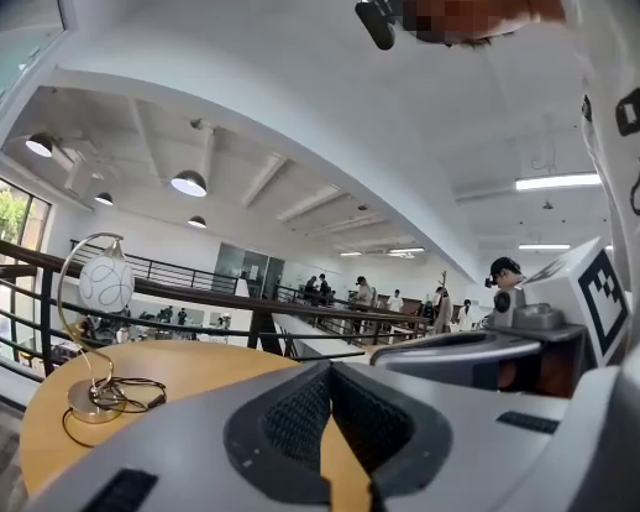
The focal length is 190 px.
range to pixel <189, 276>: 5160 mm
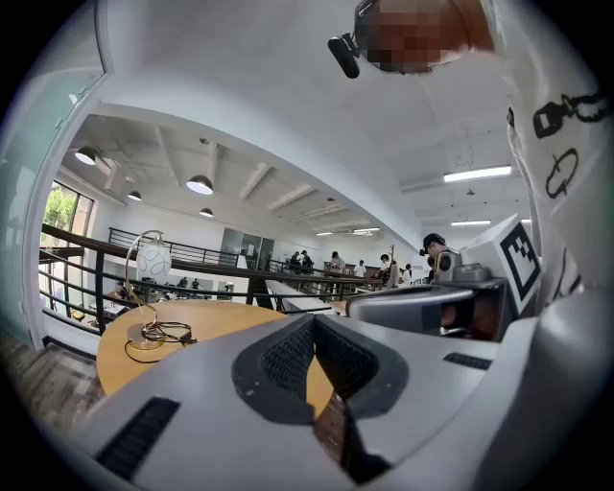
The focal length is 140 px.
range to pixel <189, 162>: 3301 mm
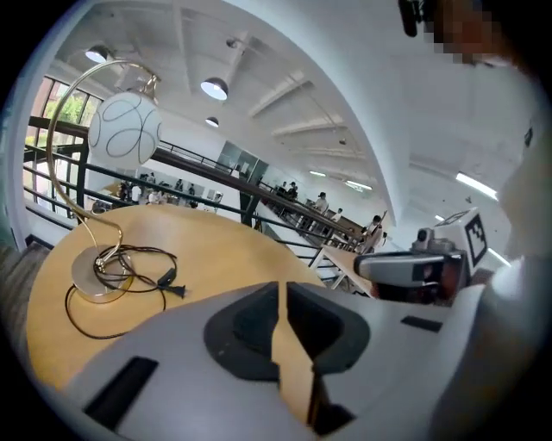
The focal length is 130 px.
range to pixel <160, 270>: 254 mm
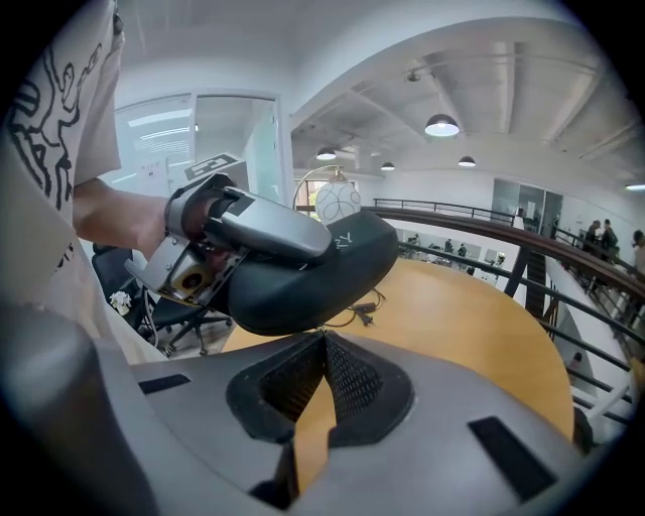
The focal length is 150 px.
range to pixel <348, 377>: 61 mm
